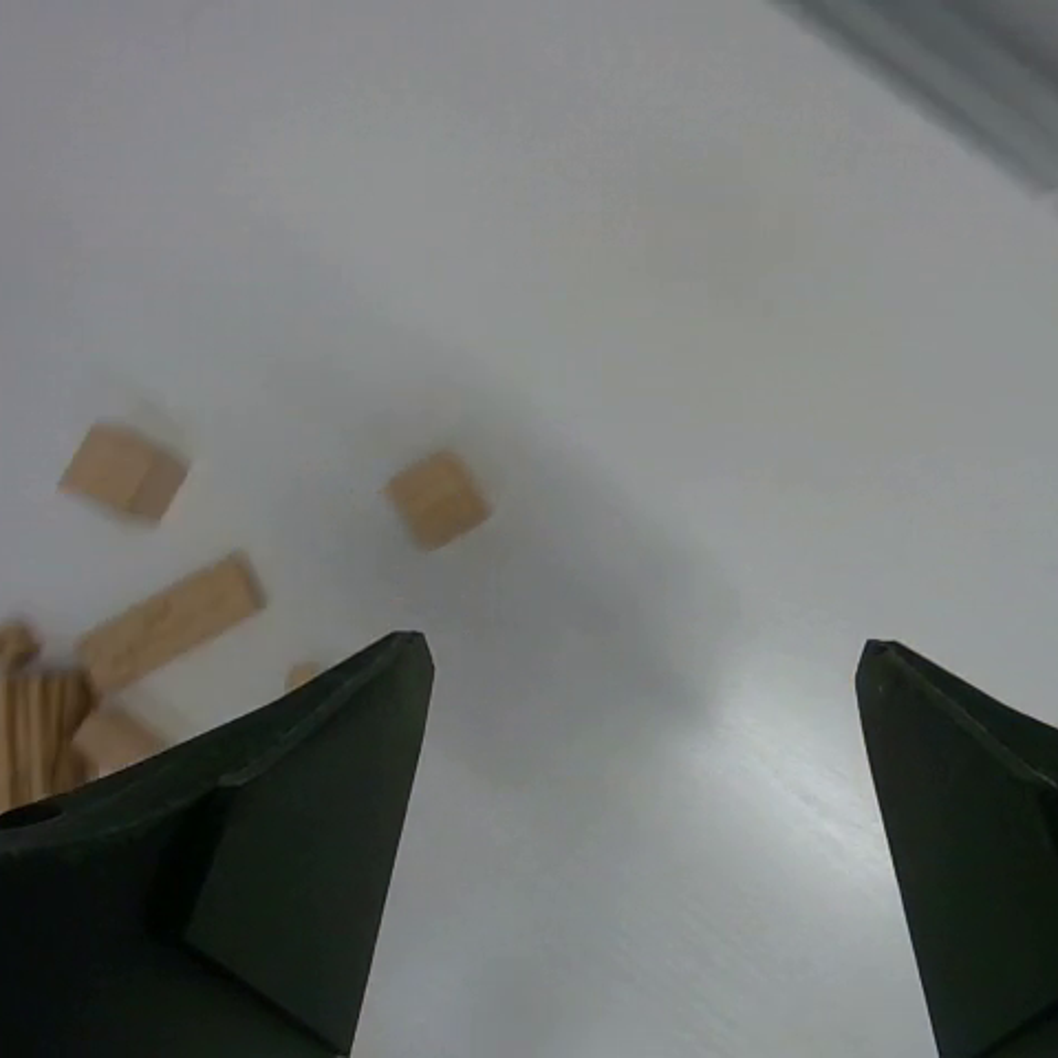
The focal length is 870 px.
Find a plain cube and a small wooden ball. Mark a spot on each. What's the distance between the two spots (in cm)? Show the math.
Plain cube: pixel (120, 472), depth ≈ 34.7 cm
Small wooden ball: pixel (12, 644), depth ≈ 35.2 cm
Offset in the image plane ≈ 8.5 cm
Depth offset = 35.2 − 34.7 = 0.5 cm
Straight-line distance = √(offset in the image plane² + depth offset²) = √(8.5² + 0.5²) = 8.5 cm
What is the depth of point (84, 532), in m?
0.372
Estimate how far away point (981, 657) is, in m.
0.380
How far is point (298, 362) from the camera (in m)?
0.382
